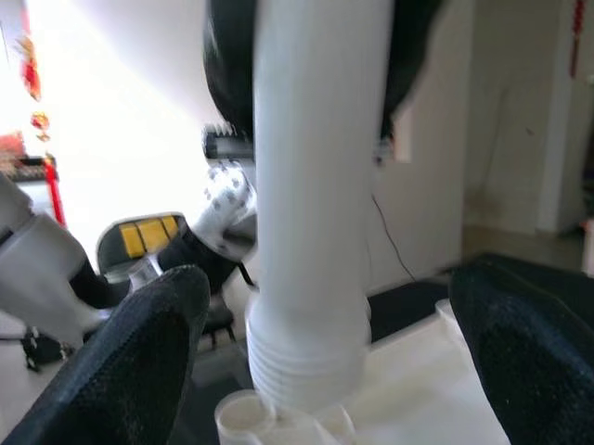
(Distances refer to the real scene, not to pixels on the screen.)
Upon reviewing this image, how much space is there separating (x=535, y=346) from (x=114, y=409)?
0.238ft

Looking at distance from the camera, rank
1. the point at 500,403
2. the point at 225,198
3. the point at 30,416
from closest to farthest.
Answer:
the point at 30,416 → the point at 500,403 → the point at 225,198

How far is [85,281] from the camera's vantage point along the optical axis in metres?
0.305

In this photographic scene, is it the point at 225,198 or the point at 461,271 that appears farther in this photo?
the point at 225,198

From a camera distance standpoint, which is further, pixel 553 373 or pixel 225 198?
pixel 225 198

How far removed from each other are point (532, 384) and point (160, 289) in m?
0.073

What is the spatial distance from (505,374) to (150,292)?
0.238ft

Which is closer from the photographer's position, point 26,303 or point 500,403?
point 500,403

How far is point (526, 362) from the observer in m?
0.068

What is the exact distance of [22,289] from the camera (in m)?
0.276

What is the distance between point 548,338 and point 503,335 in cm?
1.1

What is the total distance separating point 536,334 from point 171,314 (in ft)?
0.221

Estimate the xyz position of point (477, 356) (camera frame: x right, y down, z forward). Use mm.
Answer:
(41, 31, 84)

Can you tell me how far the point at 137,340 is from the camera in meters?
0.066

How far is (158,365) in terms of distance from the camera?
7.2cm

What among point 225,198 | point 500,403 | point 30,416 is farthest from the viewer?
point 225,198

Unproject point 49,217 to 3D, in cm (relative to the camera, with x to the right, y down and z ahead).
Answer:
(-19.4, -0.2, 29.7)

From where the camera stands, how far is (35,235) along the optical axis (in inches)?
11.01

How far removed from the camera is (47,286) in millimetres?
284

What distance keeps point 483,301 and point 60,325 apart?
31.7 cm

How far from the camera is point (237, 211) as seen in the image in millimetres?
262

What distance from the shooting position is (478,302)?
3.20 inches

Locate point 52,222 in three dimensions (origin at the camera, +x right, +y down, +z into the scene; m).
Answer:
(-0.192, 0.002, 0.297)
